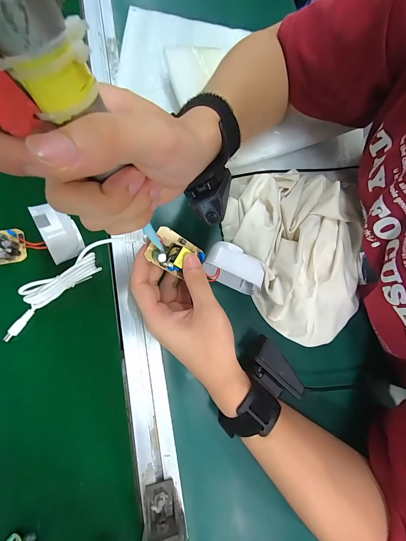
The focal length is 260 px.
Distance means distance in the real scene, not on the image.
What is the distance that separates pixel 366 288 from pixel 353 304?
0.024 meters

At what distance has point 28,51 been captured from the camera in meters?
0.083

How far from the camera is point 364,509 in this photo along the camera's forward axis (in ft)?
0.710

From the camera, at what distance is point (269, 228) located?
280 millimetres

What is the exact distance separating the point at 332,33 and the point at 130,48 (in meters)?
0.270

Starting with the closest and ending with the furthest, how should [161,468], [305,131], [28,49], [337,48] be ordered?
[28,49], [337,48], [161,468], [305,131]

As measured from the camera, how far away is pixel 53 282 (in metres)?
0.268

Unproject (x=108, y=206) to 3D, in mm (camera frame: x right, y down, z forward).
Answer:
(-50, -34, 137)

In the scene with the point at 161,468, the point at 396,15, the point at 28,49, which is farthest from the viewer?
the point at 161,468

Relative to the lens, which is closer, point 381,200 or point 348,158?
point 381,200

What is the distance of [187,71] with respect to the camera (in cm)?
33.8

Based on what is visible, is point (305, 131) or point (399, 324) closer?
point (399, 324)

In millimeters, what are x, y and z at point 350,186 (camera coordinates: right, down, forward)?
(199, -112, 345)

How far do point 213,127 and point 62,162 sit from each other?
0.122m

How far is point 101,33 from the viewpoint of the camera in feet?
1.226

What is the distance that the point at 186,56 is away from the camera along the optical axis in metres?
0.331

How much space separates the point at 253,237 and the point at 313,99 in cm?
16.1

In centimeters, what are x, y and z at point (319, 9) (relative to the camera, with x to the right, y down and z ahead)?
(11.1, -24.8, 24.4)

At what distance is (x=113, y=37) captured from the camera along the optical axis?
36.9 cm

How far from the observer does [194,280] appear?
0.793 ft

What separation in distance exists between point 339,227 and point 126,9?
1.429 ft

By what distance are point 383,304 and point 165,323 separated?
0.705ft
